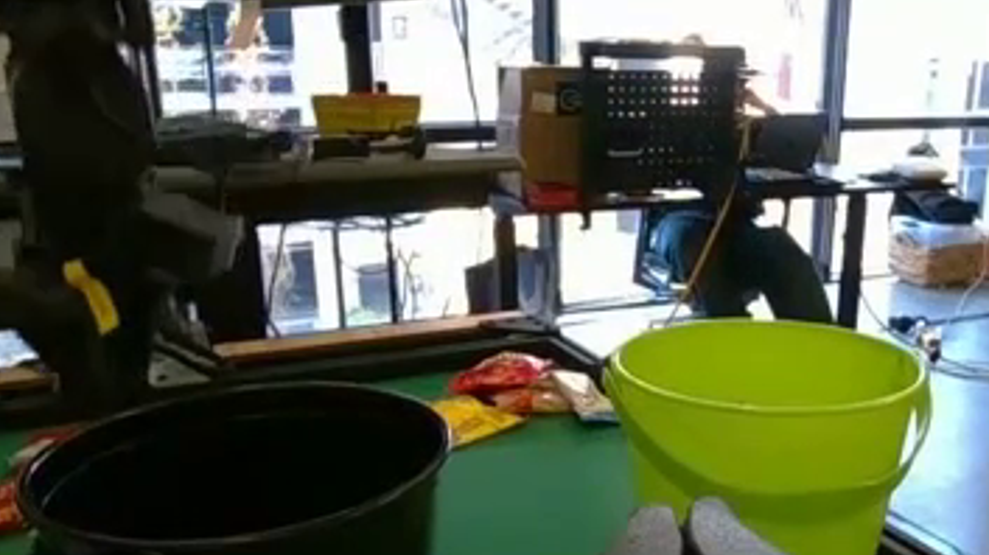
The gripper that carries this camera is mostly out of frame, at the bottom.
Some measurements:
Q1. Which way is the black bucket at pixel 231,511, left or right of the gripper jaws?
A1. Left

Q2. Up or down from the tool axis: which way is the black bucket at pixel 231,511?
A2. Down

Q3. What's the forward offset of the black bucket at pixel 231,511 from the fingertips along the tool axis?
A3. Approximately 0.256 m

